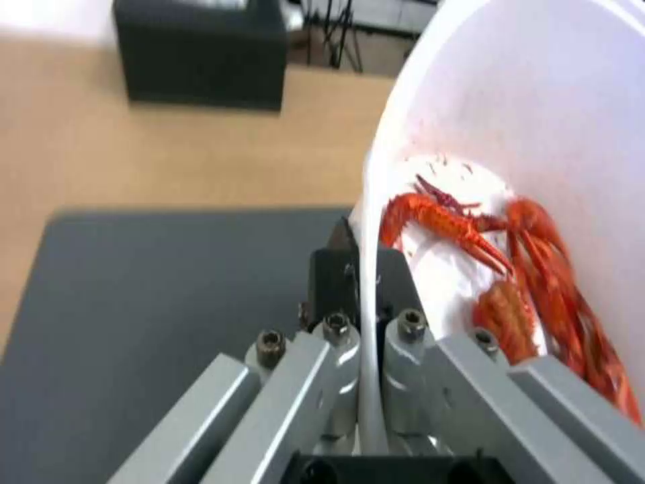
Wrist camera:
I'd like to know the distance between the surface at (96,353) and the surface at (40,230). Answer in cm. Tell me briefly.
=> A string stretched from the surface at (96,353) to the surface at (40,230) would measure 14.0 cm.
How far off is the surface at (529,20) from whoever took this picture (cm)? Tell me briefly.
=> Looking through the camera, the surface at (529,20) is about 16.6 cm away.
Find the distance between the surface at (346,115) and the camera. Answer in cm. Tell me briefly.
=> Measured from the camera, the surface at (346,115) is 56.3 cm away.
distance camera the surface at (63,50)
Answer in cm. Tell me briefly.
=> The surface at (63,50) lies at roughly 49.0 cm from the camera.
